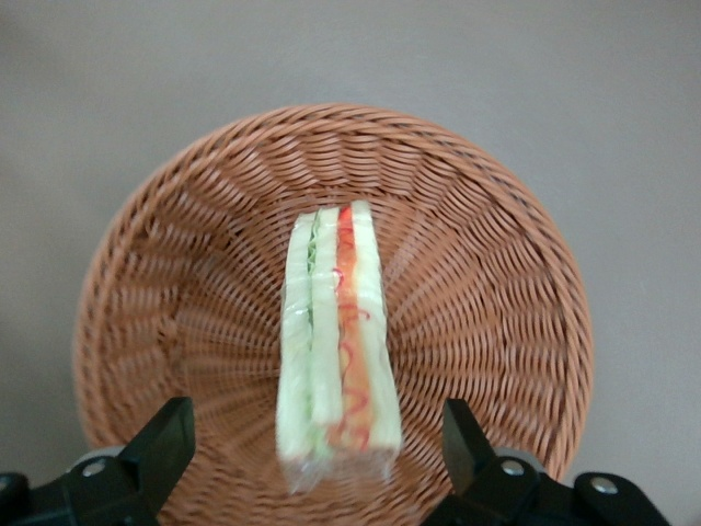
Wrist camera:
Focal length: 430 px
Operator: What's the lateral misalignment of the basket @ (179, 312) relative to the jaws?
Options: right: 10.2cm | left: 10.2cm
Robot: left: 10.2cm
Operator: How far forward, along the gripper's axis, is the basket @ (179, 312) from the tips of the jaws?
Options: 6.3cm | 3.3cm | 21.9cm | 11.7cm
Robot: 11.7cm
